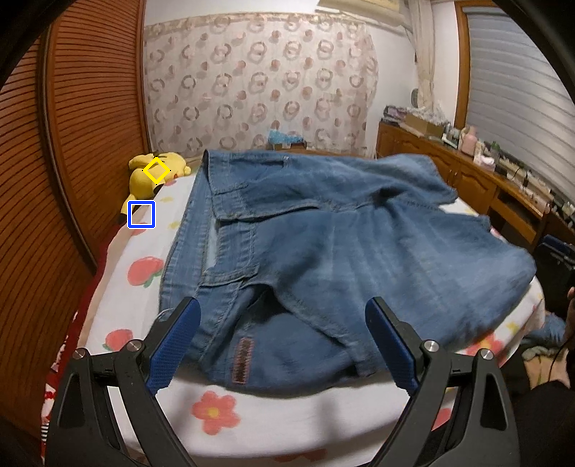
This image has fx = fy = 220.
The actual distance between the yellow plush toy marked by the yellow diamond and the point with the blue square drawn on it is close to 21 cm.
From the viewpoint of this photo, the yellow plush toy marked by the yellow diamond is 79 cm away.
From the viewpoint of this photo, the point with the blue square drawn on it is 70 cm away.
